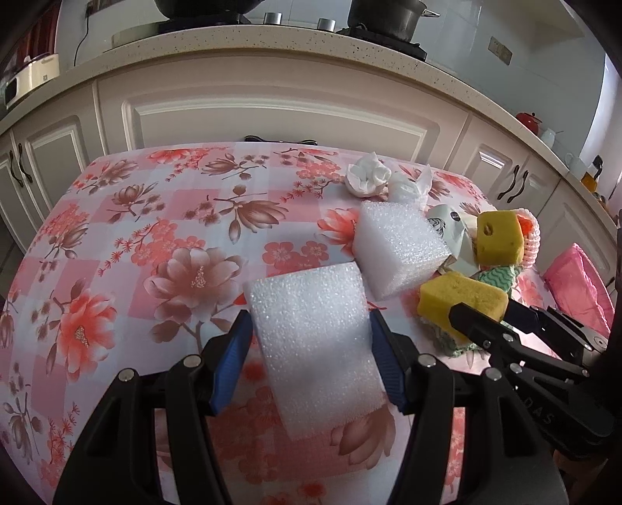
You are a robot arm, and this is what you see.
1. Estimate the extra distance from the camera to the spot at <161, 363> compared with the white foam block near <315, 349>.
0.03m
2. What's the range from the camera to the spot at <285, 234>?
0.23m
3. how far between the white foam block near <315, 349> and the spot at <285, 234>
0.15m
4. Based on this photo, what's the distance between the spot at <385, 98> and the spot at <448, 204>?
0.22m
5. Compare the depth of the spot at <275, 143> and the spot at <269, 226>. Which is farther?
the spot at <275, 143>
6. distance the spot at <269, 226> and the spot at <275, 143>
0.21m
7. Roughly how much farther back than the spot at <322, 52> is the spot at <448, 204>?
0.08m
8. Give me the direct distance from the spot at <322, 52> to the spot at <161, 363>.
0.41m
